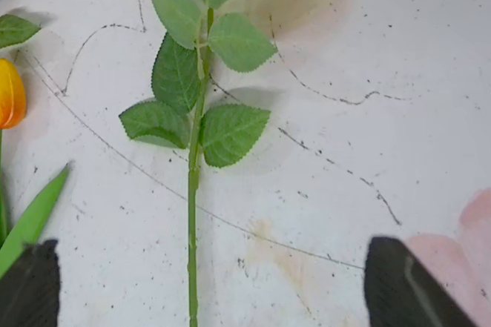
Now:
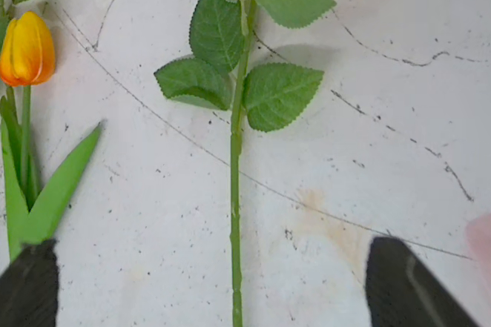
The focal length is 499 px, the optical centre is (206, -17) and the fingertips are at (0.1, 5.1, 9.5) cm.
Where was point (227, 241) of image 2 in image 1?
[185, 272]
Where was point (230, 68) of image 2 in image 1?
[188, 109]
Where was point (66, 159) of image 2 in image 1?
[35, 200]
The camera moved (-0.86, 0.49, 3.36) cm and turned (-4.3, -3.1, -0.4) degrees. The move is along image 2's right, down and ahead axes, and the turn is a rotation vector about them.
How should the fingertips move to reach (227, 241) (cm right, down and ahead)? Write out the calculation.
Match in image 1: (185, 272)
Lens distortion: small, but non-square pixels can throw off triangulation
Depth ≈ 27.4 cm
Right of the camera ≈ 1.1 cm
Down from the camera ≈ 13.2 cm
Offset = (right, down, depth) − fingertips = (1.1, 13.2, 27.4) − (0.1, 5.1, 9.5) = (1.0, 8.1, 17.9) cm
Between the fingers? no
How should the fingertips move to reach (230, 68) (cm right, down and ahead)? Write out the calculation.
Match in image 1: (188, 109)
Lens distortion: small
Corrected for the turn = (188, 109) rotated by (4.3, 3.1, 0.4) degrees = (214, 70)
Shift in x = 214 − 230 = -16 px
Pixels from centre = 214 − 206 = 8 px
Depth = (focal length × move right − pixels from centre × move ahead) ÷ shift = (499 × (-0.86) − 8 × 3.36) ÷ (-16) = (-429.14 − 26.88) ÷ (-16) = -456.02 ÷ (-16) = 28.5 cm
Right of the camera ≈ 1.4 cm
Down from the camera ≈ 4.5 cm
Offset = (right, down, depth) − fingertips = (1.4, 4.5, 28.5) − (0.1, 5.1, 9.5) = (1.3, -0.6, 19.0) cm
Between the fingers? no
